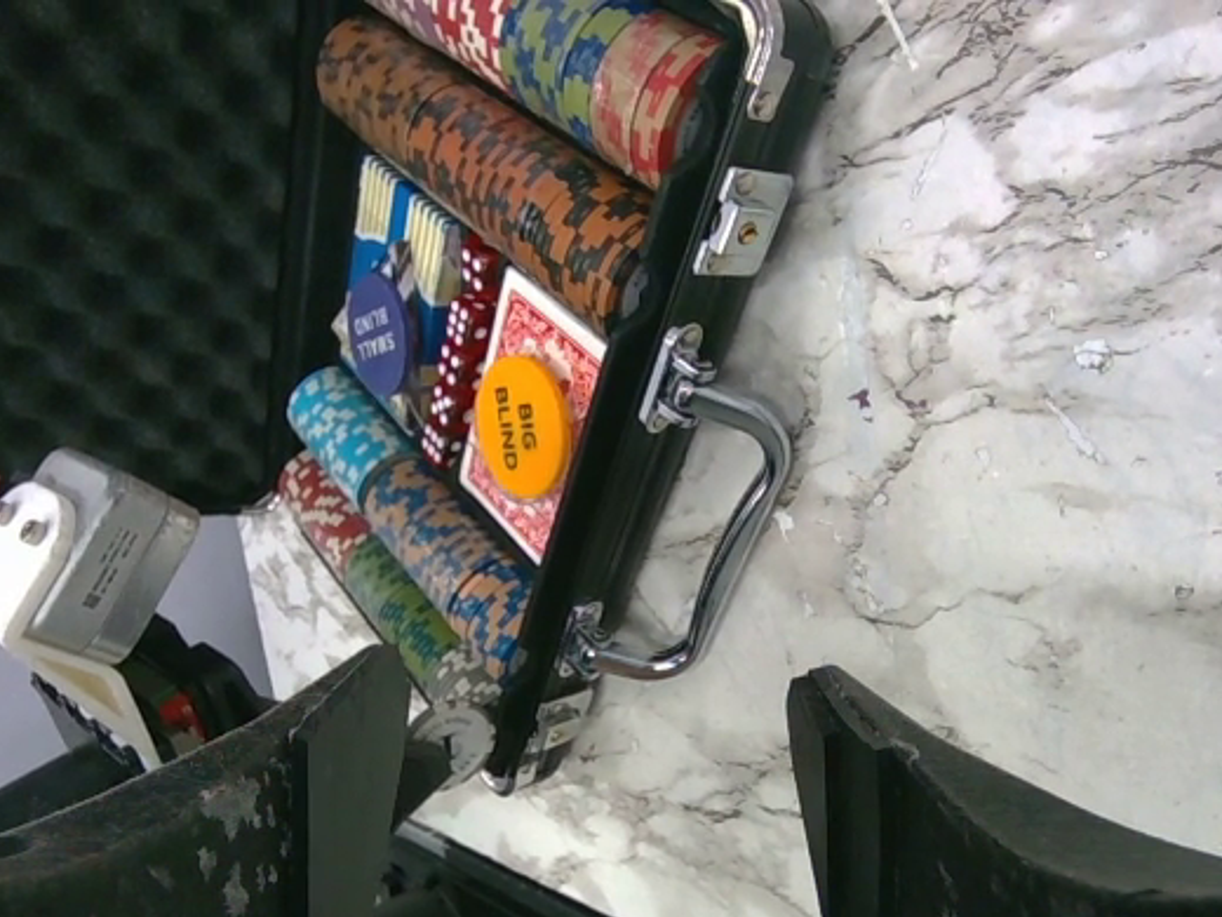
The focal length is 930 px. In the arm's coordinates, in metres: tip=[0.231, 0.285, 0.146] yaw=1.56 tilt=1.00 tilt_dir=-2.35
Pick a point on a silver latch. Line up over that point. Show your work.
Silver latch: at (753, 198)
Spot straight below the gripper: (1002, 559)
Error right in the picture ≈ -0.058 m
Error up in the picture ≈ 0.090 m
Picture right, in the arm's axes = (cos(yaw), sin(yaw)) = (cos(1.56), sin(1.56)) = (0.011, 1.000)
Picture up, in the arm's axes = (-sin(yaw), cos(yaw)) = (-1.000, 0.011)
Move = error right × picture right + error up × picture up = -0.058 × (0.011, 1.000) + 0.090 × (-1.000, 0.011) = (-0.091, -0.057) m
Goal = tip + move = (0.231, 0.285) + (-0.091, -0.057) = (0.140, 0.228) m
Distance to move = √((-0.091)² + (-0.057)²) = 0.107 m
Lined up before moving (within 0.02 m)? 0.107 ≥ 0.02, so no
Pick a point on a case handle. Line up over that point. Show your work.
Case handle: at (680, 398)
Spot straight below the gripper: (1002, 559)
Error right in the picture ≈ -0.080 m
Error up in the picture ≈ 0.039 m
Picture right, in the arm's axes = (cos(yaw), sin(yaw)) = (cos(1.56), sin(1.56)) = (0.011, 1.000)
Picture up, in the arm's axes = (-sin(yaw), cos(yaw)) = (-1.000, 0.011)
Move = error right × picture right + error up × picture up = -0.080 × (0.011, 1.000) + 0.039 × (-1.000, 0.011) = (-0.040, -0.080) m
Goal = tip + move = (0.231, 0.285) + (-0.040, -0.080) = (0.191, 0.205) m
Distance to move = √((-0.040)² + (-0.080)²) = 0.089 m
Lined up before moving (within 0.02 m)? 0.089 ≥ 0.02, so no
